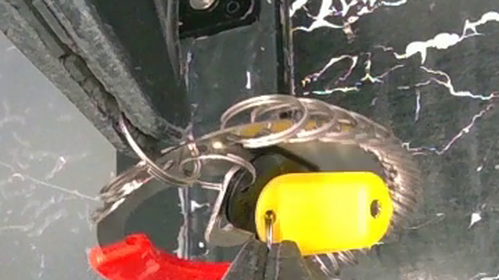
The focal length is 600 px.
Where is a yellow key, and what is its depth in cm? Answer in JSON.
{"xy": [326, 207], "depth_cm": 15.9}
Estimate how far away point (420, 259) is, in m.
0.31
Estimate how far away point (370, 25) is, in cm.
34.3
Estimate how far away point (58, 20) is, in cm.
11.4
